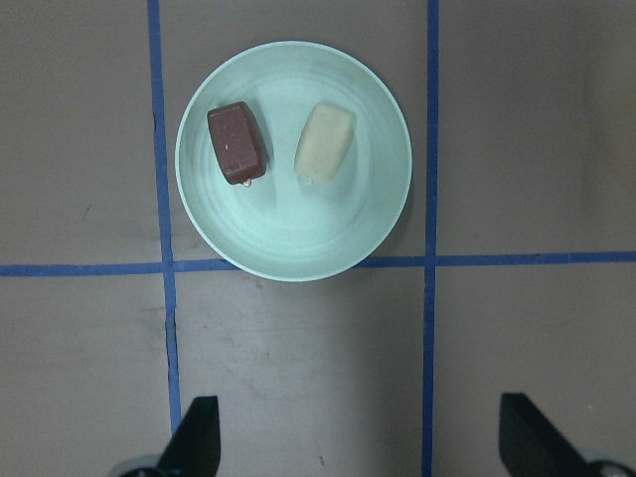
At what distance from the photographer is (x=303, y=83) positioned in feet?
1.306

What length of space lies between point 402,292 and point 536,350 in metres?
0.141

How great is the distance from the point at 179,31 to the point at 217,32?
0.032m

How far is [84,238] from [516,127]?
0.402m

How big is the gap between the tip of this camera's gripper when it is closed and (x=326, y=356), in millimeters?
280

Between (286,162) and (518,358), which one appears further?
(518,358)

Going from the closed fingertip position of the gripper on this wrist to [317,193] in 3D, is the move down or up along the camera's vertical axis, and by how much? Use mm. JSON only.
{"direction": "up", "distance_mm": 98}

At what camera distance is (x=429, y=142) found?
1.351 ft

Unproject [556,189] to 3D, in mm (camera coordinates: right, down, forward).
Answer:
(214, -44, 420)

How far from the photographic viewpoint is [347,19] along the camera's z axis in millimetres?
397

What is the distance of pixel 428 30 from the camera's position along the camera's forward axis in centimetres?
40.0

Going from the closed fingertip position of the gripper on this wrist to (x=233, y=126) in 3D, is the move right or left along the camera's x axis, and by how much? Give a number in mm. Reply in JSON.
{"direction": "left", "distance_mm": 82}

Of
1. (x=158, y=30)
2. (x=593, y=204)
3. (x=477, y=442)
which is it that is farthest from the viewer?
(x=477, y=442)

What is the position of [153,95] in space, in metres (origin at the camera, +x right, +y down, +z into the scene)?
(-0.148, -0.124, 0.402)

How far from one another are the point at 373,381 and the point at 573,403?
7.81 inches

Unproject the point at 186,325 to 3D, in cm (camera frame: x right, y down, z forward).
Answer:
(-12.7, 8.2, 42.9)

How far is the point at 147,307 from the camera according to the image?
426 millimetres

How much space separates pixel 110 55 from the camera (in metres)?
0.397

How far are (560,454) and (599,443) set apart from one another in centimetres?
43.2

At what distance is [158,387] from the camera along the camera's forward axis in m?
0.436

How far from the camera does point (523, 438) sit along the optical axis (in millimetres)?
129

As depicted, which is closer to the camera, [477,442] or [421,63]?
[421,63]

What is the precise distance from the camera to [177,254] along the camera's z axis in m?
0.420

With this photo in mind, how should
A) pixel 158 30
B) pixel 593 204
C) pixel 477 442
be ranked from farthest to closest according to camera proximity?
pixel 477 442 > pixel 593 204 > pixel 158 30

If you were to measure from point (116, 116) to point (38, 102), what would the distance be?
0.227 ft

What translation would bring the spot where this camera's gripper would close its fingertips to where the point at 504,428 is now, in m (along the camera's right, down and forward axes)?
(0.045, 0.001, -0.017)
